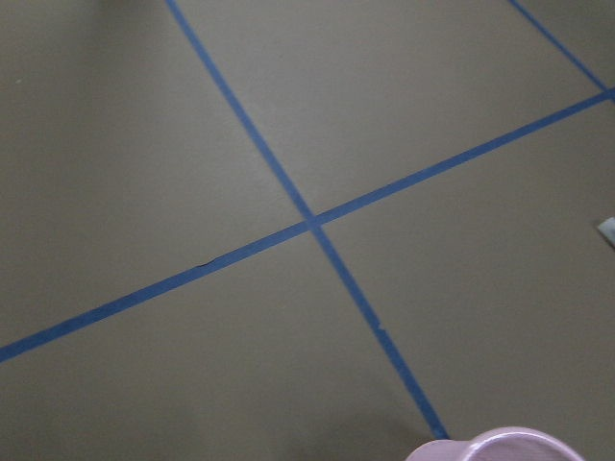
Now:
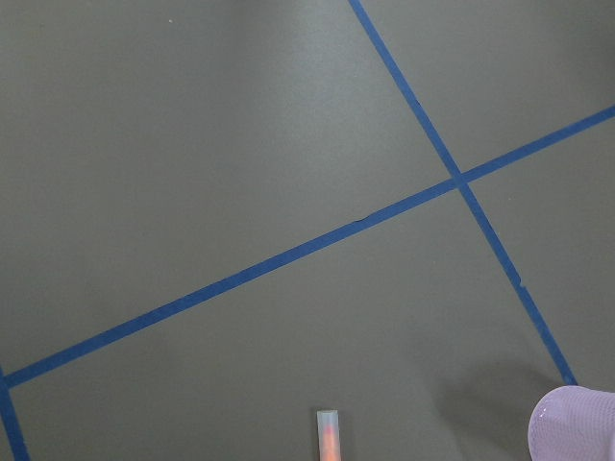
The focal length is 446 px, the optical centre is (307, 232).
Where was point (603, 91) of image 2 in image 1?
[456, 134]
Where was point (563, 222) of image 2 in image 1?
[423, 259]
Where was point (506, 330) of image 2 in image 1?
[365, 379]
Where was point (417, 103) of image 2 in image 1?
[268, 150]
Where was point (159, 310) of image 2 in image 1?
out of view
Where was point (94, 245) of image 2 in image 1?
out of view
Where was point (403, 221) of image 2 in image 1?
[250, 266]
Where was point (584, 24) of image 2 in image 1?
[434, 76]
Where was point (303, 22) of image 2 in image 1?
[154, 80]
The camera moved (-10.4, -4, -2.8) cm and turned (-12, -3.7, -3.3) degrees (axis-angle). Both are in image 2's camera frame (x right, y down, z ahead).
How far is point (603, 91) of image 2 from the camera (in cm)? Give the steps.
Match in image 1: (456, 134)
Lens distortion: small
Corrected for the turn = (456, 134) rotated by (12, 3.7, 3.3) degrees = (510, 37)
Parallax in x = 510 - 603 = -93 px
Pixels from centre = 510 - 307 = 203 px
Depth = (focal length · move right - pixels from centre · move ahead) / parallax = (446 · (-10.4) - 203 · (-2.8)) / (-93) = (-4638.4 - (-568.4)) / (-93) = -4070 / (-93) = 43.8 cm
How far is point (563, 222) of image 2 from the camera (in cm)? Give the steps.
Match in image 1: (423, 259)
Lens distortion: small
Corrected for the turn = (423, 259) rotated by (12, 3.7, 3.3) degrees = (456, 172)
Parallax in x = 456 - 563 = -107 px
Pixels from centre = 456 - 307 = 149 px
Depth = (focal length · move right - pixels from centre · move ahead) / parallax = (446 · (-10.4) - 149 · (-2.8)) / (-107) = (-4638.4 - (-417.2)) / (-107) = -4221.2 / (-107) = 39.5 cm
